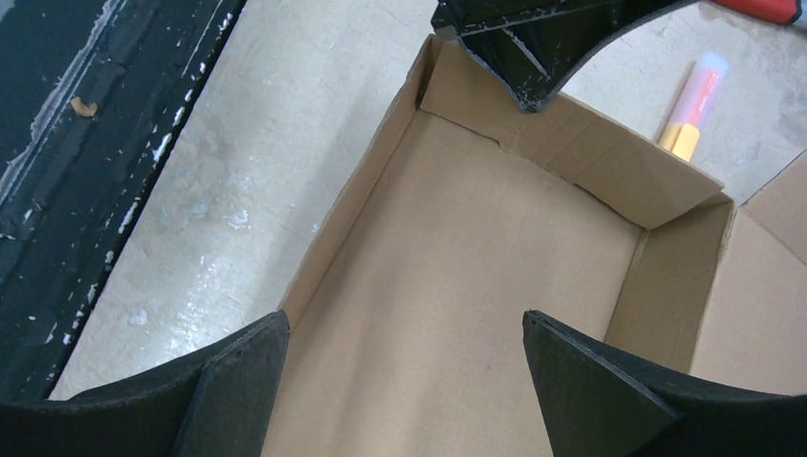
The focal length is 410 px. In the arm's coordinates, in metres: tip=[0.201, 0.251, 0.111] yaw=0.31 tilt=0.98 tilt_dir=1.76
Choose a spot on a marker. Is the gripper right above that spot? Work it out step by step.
Marker: at (679, 138)
Where the gripper would land: (377, 304)
Gap right in the image ≈ 0.208 m
Gap up in the image ≈ 0.113 m
Image right, in the arm's axes = (cos(yaw), sin(yaw)) = (cos(0.31), sin(0.31)) = (0.952, 0.305)
Image up, in the arm's axes = (-sin(yaw), cos(yaw)) = (-0.305, 0.952)
Move = gap right × image right + gap up × image up = 0.208 × (0.952, 0.305) + 0.113 × (-0.305, 0.952) = (0.164, 0.171) m
New position = tip + move = (0.201, 0.251) + (0.164, 0.171) = (0.365, 0.422) m
Length of the move = √(0.164² + 0.171²) = 0.237 m
Lined up (within 0.02 m)? 0.237 ≥ 0.02, so no
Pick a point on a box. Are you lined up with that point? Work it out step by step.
Box: at (508, 211)
Where the gripper would land: (377, 304)
Gap right in the image ≈ 0.086 m
Gap up in the image ≈ 0.060 m
Image right, in the arm's axes = (cos(yaw), sin(yaw)) = (cos(0.31), sin(0.31)) = (0.952, 0.305)
Image up, in the arm's axes = (-sin(yaw), cos(yaw)) = (-0.305, 0.952)
Move = gap right × image right + gap up × image up = 0.086 × (0.952, 0.305) + 0.060 × (-0.305, 0.952) = (0.064, 0.083) m
New position = tip + move = (0.201, 0.251) + (0.064, 0.083) = (0.265, 0.334) m
Length of the move = √(0.064² + 0.083²) = 0.105 m
Lined up (within 0.02 m)? 0.105 ≥ 0.02, so no
